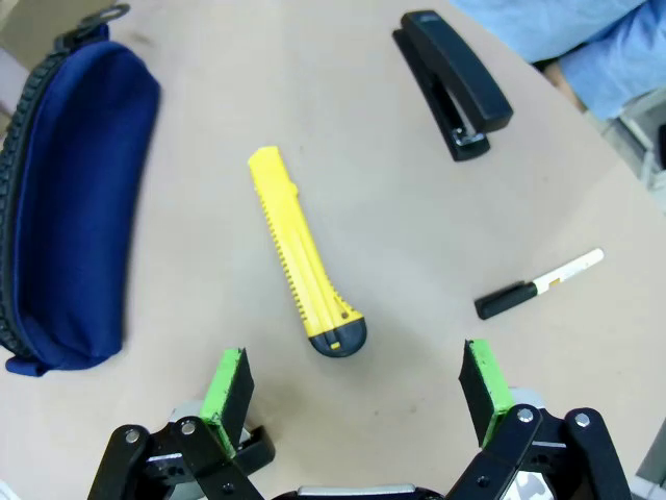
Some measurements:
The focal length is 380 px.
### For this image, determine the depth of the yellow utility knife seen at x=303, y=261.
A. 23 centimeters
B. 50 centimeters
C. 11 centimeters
A

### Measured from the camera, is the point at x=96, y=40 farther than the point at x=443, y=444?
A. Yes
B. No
B

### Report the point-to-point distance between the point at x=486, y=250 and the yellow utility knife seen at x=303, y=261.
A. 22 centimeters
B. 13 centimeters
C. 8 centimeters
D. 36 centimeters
B

